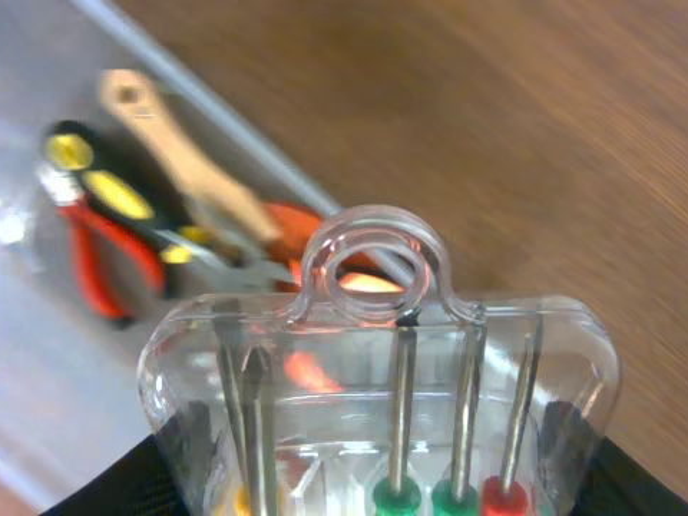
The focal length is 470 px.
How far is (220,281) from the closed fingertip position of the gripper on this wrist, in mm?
210

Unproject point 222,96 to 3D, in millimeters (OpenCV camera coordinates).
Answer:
(-72, -97, 283)

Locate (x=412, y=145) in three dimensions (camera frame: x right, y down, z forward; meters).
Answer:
(0.041, -0.067, 0.274)

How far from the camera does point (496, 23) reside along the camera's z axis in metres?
0.261

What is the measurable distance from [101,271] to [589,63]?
1.051ft

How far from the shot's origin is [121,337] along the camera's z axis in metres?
0.308

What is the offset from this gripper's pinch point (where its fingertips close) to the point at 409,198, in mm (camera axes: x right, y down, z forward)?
(34, -70, 183)

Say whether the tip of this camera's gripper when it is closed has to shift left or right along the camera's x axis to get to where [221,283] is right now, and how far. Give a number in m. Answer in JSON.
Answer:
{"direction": "left", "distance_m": 0.080}

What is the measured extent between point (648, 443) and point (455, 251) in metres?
0.172

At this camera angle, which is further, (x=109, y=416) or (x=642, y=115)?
(x=109, y=416)

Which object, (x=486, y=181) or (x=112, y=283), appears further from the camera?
(x=112, y=283)

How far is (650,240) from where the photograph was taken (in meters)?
0.265

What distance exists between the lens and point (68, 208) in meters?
0.284

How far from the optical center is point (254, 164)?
28.5 cm

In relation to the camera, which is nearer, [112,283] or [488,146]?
[488,146]

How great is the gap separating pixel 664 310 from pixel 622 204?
2.75 inches

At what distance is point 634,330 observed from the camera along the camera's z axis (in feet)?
0.891

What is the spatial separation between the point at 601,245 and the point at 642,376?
86mm

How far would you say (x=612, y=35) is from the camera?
0.255 meters

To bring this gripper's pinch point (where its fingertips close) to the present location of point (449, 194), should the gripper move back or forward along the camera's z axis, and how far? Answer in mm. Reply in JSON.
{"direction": "forward", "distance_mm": 180}

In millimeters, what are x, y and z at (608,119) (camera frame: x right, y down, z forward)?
(154, -81, 260)

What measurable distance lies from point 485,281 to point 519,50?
136mm

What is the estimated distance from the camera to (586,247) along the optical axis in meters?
0.270

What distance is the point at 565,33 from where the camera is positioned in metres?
0.258

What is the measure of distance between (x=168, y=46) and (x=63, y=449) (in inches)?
10.67
